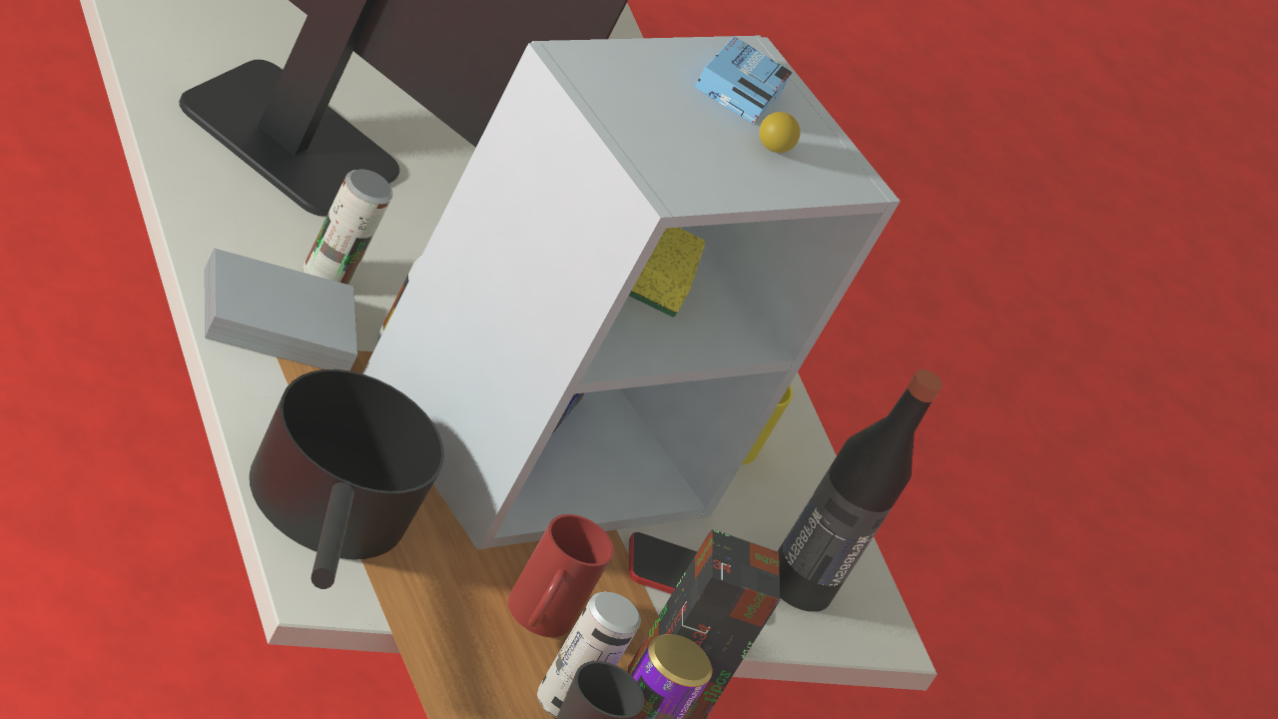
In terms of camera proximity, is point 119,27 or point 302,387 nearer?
point 302,387

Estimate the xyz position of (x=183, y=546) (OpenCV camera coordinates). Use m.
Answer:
(-0.558, 0.229, 4.230)

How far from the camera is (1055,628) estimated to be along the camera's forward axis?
4.857 meters

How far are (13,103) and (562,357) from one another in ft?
5.496

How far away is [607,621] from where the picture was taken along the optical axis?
322.7 centimetres

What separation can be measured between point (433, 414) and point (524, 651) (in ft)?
0.903

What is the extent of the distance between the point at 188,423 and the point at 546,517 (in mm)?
1027

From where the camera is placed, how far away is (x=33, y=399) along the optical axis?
4314 millimetres

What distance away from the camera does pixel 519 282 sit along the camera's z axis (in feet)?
11.002

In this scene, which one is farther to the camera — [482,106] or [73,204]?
[73,204]

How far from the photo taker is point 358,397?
3428 millimetres

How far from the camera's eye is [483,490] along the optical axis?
11.232ft

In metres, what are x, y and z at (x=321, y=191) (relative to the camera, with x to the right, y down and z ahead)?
(-0.345, -0.183, 3.762)

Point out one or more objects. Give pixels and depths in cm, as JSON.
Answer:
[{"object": "can", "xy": [590, 644], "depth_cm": 324.2}, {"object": "box", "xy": [720, 607], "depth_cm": 325.9}]

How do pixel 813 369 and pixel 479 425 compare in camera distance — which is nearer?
pixel 479 425

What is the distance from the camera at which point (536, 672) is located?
10.960ft

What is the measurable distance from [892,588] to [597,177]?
0.672 metres

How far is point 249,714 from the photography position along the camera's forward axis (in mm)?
4063
